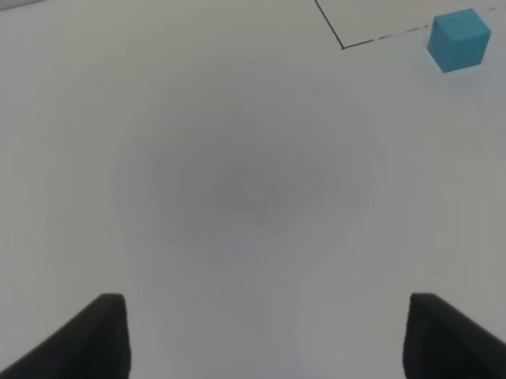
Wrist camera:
The lateral and vertical move bringing the gripper in line with the teal-blue cube seen at (459, 35) is 176 mm right and 37 mm up.
The remaining forward travel before the fingers are even with the teal-blue cube seen at (459, 35) is 341 mm.
